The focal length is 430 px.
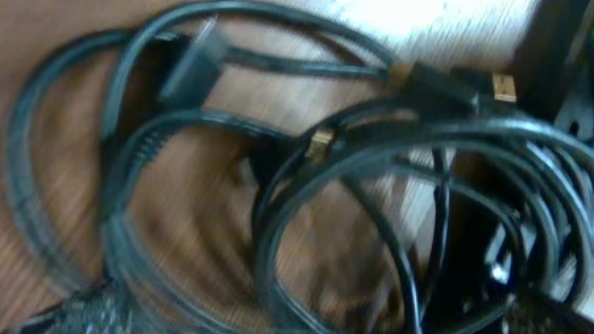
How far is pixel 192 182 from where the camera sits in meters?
0.16

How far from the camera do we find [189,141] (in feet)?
0.53

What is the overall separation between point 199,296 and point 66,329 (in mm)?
97

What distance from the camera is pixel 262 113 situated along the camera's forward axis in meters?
0.17

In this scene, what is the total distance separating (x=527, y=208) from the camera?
18.3cm

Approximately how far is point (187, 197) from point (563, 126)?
0.569 ft

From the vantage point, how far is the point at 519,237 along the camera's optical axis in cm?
18.6

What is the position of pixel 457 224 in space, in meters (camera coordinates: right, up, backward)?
(0.080, -0.028, -0.207)

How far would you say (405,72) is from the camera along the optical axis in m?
0.20

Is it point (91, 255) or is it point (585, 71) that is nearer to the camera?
point (91, 255)

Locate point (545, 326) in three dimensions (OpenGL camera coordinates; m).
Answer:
(0.049, -0.031, -0.080)

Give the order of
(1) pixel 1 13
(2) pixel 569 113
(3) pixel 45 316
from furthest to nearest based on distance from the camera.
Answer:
(2) pixel 569 113 → (1) pixel 1 13 → (3) pixel 45 316

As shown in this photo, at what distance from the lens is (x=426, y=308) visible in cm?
19.8

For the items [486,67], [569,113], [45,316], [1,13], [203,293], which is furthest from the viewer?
[486,67]

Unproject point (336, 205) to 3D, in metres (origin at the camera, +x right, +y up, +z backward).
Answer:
(0.018, -0.017, -0.189)

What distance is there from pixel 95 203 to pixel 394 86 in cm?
13.1

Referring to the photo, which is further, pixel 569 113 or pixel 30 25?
pixel 569 113

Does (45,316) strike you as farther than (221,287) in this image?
No

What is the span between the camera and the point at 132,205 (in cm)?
15.7

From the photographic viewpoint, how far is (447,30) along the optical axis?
20.5 centimetres

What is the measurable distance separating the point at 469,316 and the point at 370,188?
0.232 ft

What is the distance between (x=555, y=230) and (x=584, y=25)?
112 mm

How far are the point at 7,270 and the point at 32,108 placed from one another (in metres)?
0.05
